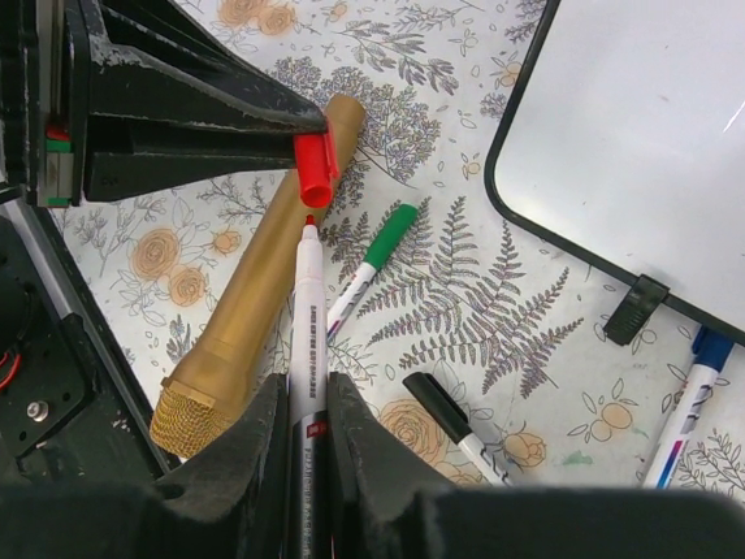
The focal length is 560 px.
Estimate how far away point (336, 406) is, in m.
0.118
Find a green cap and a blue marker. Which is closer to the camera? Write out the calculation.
Green cap: pixel (399, 221), depth: about 32.1 cm
Blue marker: pixel (713, 347), depth: about 24.6 cm
Compare the depths: 24.6 < 32.1
Answer: blue marker
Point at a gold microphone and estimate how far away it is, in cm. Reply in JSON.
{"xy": [207, 384], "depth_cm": 29.2}
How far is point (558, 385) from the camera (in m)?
0.272
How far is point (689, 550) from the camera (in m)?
0.030
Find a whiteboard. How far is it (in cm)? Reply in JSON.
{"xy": [675, 152], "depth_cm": 22.6}
